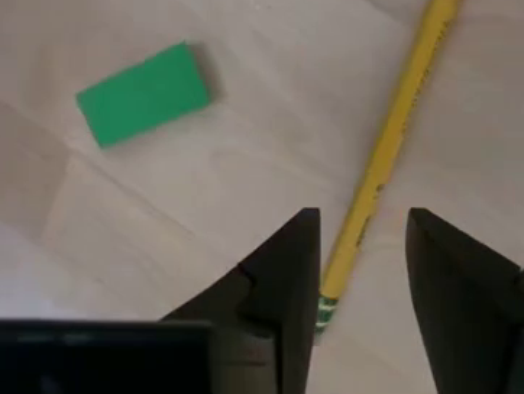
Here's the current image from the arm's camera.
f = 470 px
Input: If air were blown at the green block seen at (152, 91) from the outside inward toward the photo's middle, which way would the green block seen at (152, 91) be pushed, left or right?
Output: right
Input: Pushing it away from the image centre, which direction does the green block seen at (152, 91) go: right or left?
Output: left
